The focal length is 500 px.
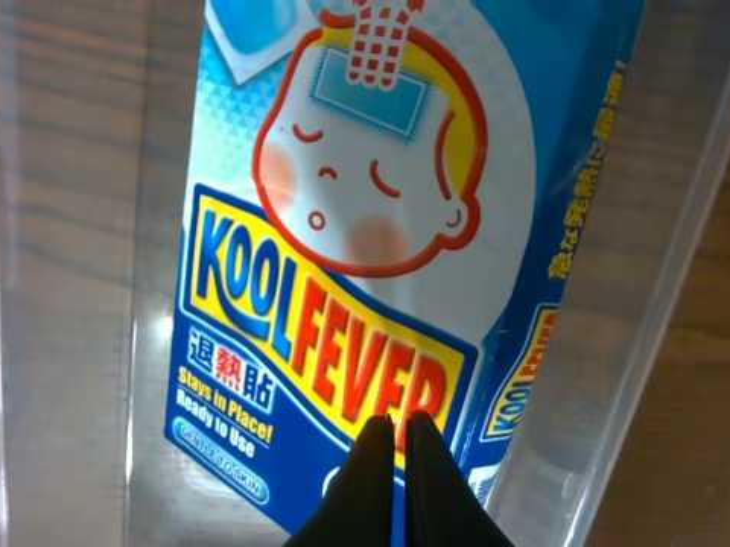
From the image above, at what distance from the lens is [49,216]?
0.173 meters

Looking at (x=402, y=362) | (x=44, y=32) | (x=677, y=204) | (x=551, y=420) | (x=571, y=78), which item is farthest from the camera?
(x=551, y=420)

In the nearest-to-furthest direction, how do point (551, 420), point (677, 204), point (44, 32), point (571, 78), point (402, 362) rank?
point (571, 78)
point (402, 362)
point (44, 32)
point (677, 204)
point (551, 420)

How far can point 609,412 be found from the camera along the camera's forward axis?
0.685 feet

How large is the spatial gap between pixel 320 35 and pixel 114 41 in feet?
0.256

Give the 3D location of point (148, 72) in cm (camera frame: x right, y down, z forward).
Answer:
(-6.9, -6.4, 16.1)

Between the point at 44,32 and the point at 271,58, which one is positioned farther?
the point at 44,32

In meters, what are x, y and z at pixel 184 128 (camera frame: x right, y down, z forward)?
(-0.059, -0.048, 0.166)

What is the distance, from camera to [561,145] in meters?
0.104

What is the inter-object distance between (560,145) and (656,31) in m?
0.099

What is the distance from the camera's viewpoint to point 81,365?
0.623ft

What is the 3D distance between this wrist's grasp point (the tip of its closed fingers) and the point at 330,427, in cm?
4.7

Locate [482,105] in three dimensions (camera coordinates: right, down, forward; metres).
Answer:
(0.026, -0.037, 0.107)

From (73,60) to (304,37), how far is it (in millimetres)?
85

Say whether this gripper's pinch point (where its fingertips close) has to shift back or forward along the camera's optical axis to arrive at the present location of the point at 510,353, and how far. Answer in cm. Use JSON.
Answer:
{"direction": "forward", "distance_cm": 2.3}

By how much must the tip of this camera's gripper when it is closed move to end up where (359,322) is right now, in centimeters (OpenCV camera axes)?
(-0.8, -2.2, 3.3)

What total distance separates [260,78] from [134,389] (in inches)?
5.10

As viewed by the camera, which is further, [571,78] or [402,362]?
[402,362]

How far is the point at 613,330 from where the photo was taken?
0.645 ft

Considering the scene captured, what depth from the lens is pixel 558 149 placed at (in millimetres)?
105

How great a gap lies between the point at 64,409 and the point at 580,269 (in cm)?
20.6

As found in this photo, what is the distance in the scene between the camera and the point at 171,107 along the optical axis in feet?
0.539

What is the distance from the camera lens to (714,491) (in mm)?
226

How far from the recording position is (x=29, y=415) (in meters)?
0.195

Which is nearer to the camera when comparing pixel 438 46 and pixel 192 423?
pixel 438 46

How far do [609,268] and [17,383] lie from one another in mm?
229

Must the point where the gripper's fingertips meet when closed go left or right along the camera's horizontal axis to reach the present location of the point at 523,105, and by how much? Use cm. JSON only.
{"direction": "right", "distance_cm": 2.8}
